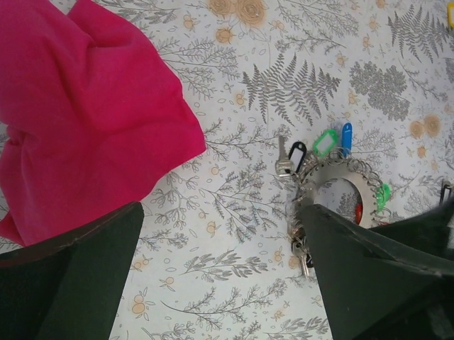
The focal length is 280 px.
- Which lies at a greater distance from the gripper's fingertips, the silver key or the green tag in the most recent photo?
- the green tag
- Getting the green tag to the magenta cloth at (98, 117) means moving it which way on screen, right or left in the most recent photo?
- left
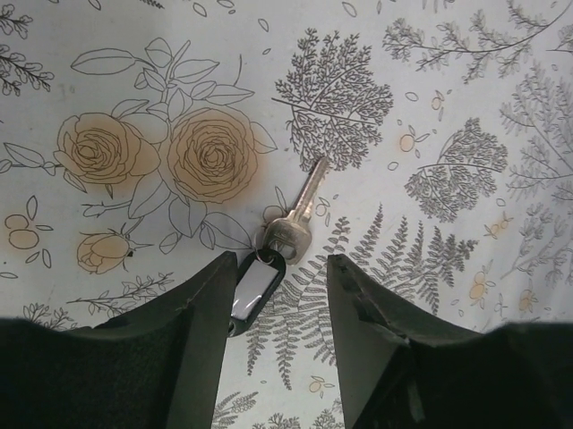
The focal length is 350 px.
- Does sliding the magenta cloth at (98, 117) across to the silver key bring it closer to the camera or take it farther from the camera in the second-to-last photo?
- farther
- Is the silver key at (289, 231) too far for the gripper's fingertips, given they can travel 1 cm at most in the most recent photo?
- yes
